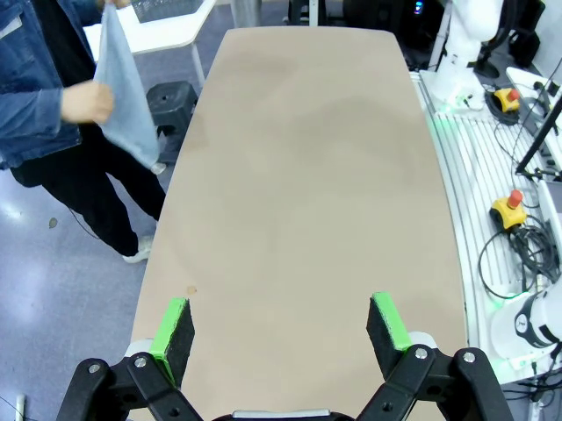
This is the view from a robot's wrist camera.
**From this vantage point, how far off is the red stop button at pixel 511,206, in millimetres? Answer in a sentence.**
The red stop button at pixel 511,206 sits about 669 mm away.

**Q: distance between point 212,288 and the red stop button at pixel 511,206, in millimetres? Tell me briefly.**
About 743 mm apart.

**For this image, determine the depth of point 212,288. Answer in millimetres. Tell me briefly.**
About 549 mm.

**does the camera sit more than 1700 mm from point 493,239
Answer yes or no.**
no

